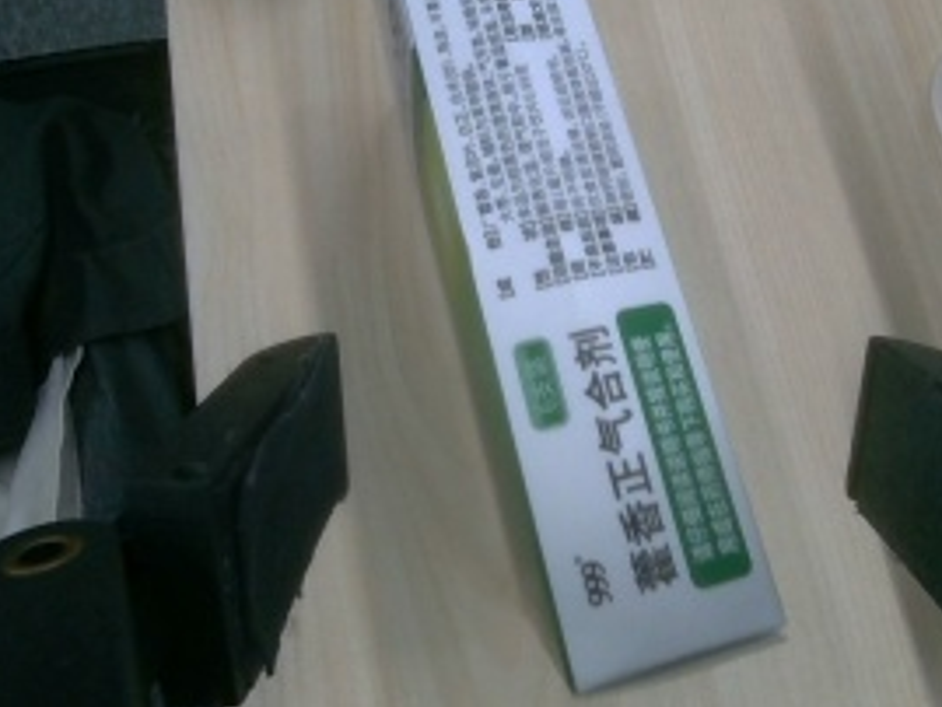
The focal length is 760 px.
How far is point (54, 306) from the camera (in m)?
0.264
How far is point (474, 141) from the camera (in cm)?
10.1
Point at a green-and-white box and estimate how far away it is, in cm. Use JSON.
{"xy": [530, 169], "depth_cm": 10.0}
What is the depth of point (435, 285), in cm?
19.8
